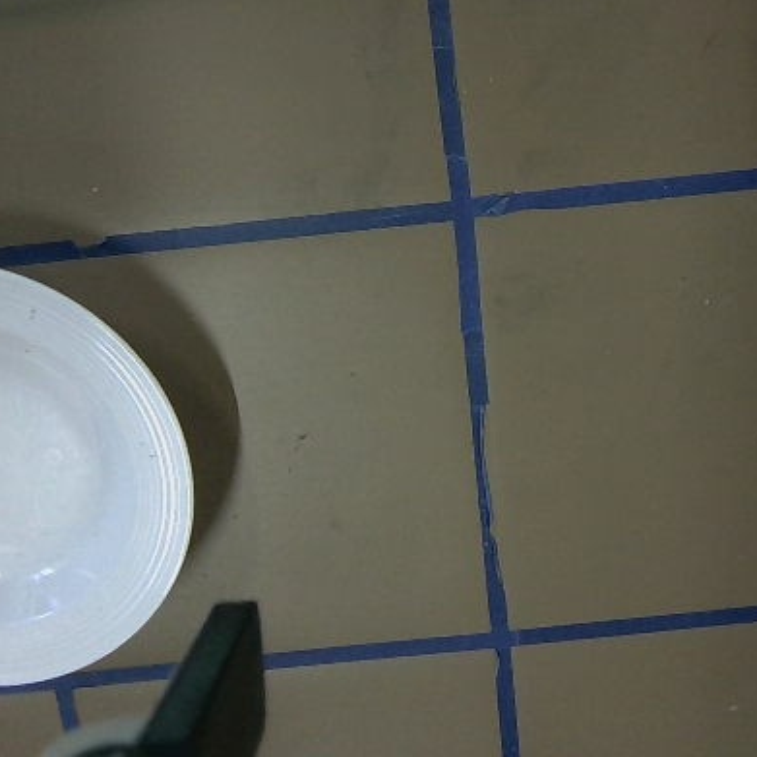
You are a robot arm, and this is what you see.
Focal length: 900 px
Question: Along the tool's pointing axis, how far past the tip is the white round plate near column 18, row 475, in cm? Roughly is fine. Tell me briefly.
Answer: 30 cm.

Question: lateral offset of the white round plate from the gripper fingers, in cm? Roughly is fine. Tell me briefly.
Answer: Should be 24 cm left.

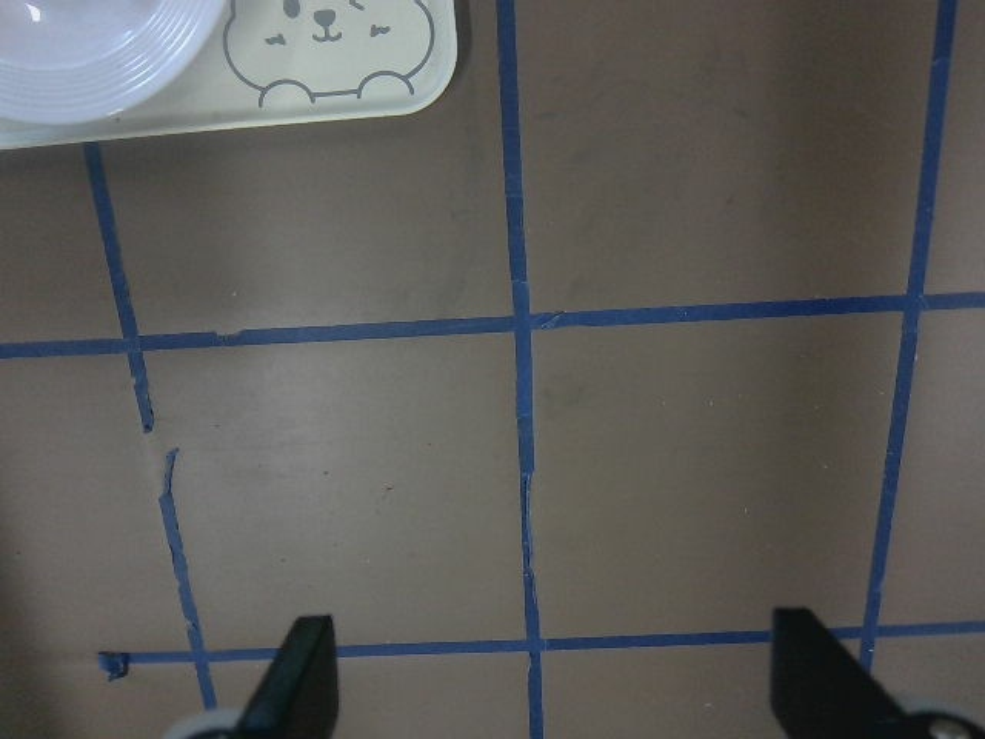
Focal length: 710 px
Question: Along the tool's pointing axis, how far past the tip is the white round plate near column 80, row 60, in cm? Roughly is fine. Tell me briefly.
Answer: 26 cm.

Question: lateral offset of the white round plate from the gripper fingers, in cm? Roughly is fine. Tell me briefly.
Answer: Should be 25 cm left.

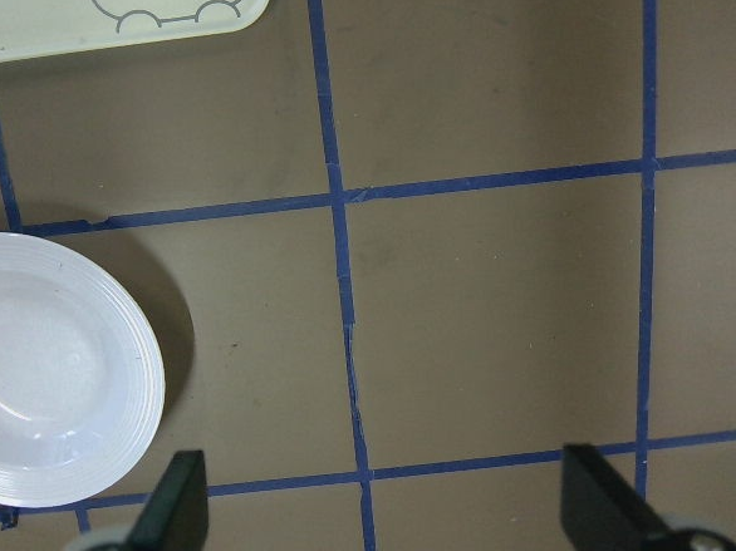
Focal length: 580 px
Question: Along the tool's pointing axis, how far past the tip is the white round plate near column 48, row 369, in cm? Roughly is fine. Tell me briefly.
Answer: 30 cm.

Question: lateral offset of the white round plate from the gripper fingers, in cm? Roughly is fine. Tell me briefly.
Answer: Should be 24 cm left.

